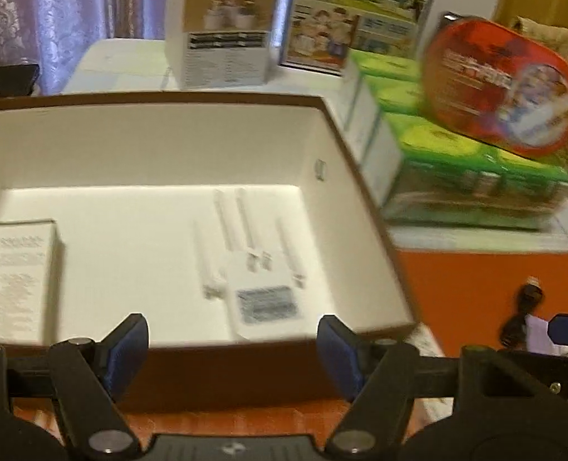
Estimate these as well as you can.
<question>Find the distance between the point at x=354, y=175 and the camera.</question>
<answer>32.7 cm</answer>
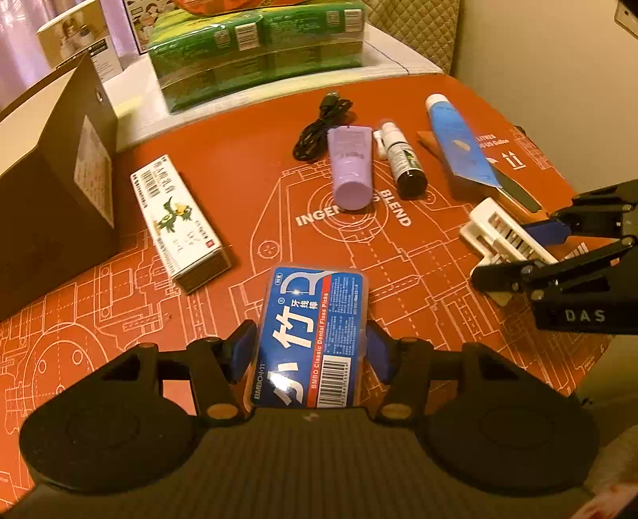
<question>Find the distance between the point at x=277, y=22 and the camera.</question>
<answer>26.2 cm</answer>
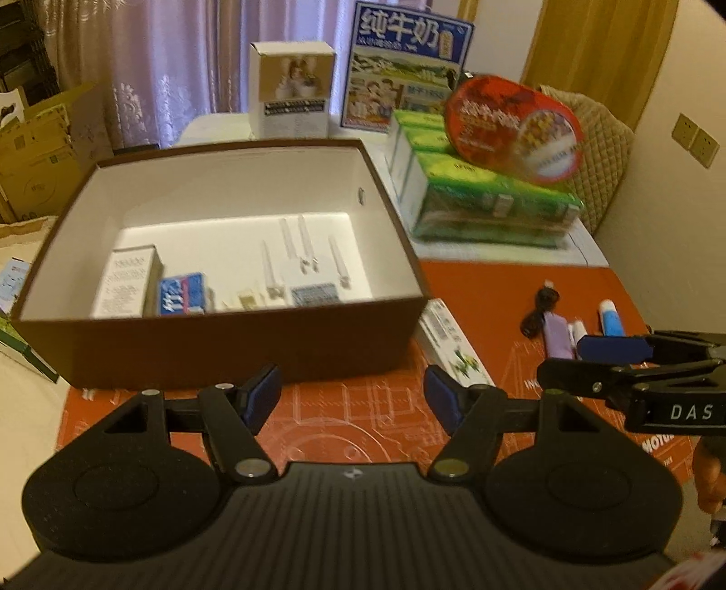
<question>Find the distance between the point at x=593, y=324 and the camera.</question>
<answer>39.8 cm</answer>
